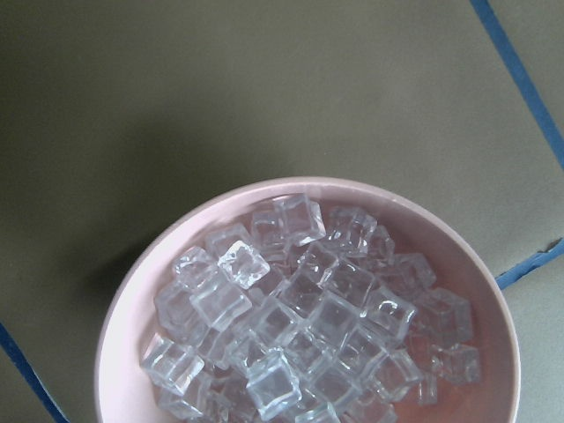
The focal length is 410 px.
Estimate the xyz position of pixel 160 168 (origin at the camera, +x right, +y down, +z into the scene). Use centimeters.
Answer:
(-8.3, -2.8, 27.8)

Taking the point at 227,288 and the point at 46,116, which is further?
the point at 46,116

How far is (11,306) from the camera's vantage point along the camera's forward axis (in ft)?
0.94

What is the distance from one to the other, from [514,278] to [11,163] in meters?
0.36

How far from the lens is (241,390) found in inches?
9.45

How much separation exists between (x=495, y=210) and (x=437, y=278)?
0.09 metres

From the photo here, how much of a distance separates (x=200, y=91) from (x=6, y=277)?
187 mm

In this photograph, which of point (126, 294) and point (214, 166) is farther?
point (214, 166)

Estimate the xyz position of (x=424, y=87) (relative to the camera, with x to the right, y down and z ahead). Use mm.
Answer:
(95, -83, 275)

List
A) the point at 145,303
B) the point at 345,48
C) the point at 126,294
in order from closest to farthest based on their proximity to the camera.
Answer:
the point at 126,294 < the point at 145,303 < the point at 345,48

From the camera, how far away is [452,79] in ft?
0.90

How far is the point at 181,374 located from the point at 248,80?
188 millimetres

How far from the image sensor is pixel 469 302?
0.21 m

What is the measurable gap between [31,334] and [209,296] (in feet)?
0.52

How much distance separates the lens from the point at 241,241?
0.748 feet

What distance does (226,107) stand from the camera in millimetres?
275

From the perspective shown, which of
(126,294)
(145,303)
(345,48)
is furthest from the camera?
(345,48)

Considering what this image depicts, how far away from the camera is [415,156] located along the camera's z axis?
0.915 ft

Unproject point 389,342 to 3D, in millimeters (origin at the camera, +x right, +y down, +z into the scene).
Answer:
(60, 75, 230)

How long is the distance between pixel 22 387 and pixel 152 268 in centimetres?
17.8

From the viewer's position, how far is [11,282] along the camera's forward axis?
0.931 ft

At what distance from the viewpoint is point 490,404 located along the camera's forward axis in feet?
0.68
